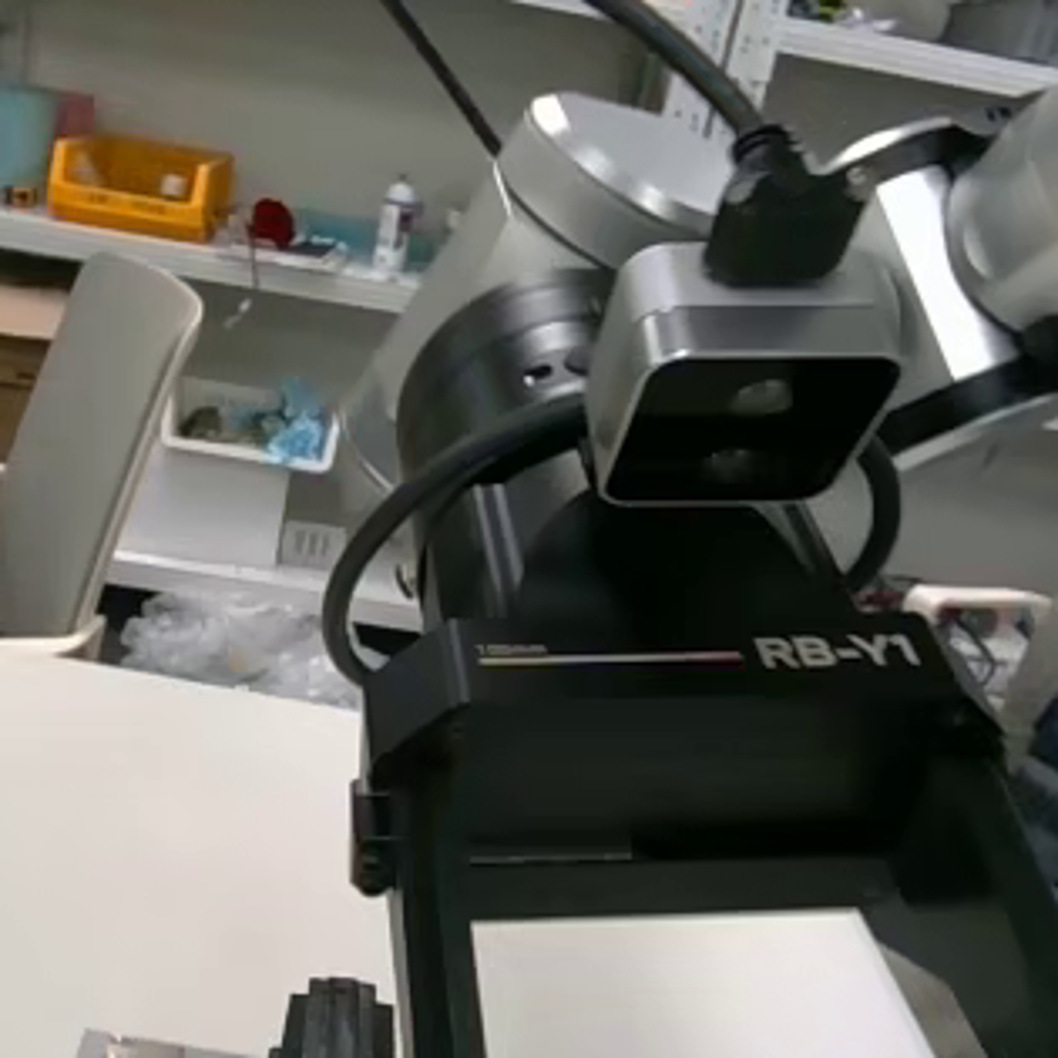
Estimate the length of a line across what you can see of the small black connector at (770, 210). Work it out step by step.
True span ~ 2.0 cm
Edge pixels: (723, 197), (852, 234)
Span in pixels = sqrt((852 - 723)**2 + (234 - 197)**2) = 134 px
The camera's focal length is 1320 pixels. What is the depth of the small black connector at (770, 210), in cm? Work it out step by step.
Depth = focal length * true span / span in pixels = 1320 * 2.0 / 134 = 19.7 cm
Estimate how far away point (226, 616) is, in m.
2.836
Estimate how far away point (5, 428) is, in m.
2.679
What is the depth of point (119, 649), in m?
2.651
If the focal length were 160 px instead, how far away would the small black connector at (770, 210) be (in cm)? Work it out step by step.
Depth = focal length * true span / span in pixels = 160 * 2.0 / 134 = 2.4 cm
